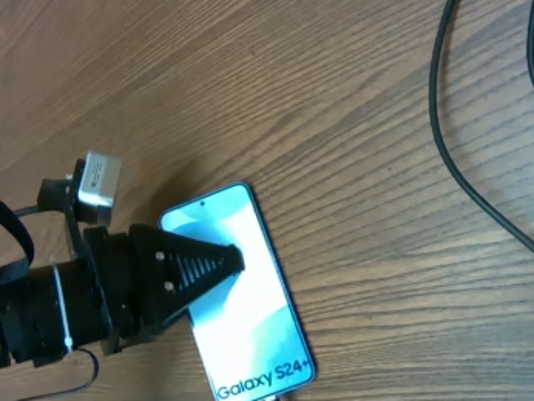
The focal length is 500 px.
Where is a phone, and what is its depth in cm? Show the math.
Pixel: (249, 333)
Edge pixels: (202, 196), (268, 395)
Size in the image = sqrt((268 - 202)**2 + (395 - 196)**2) = 210 px
Actual size ~ 16.0 cm
Depth = focal length * actual size / size in the image = 500 * 16.0 / 210 = 38.1 cm
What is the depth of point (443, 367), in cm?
31.7
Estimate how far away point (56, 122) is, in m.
0.52
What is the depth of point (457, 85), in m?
0.30
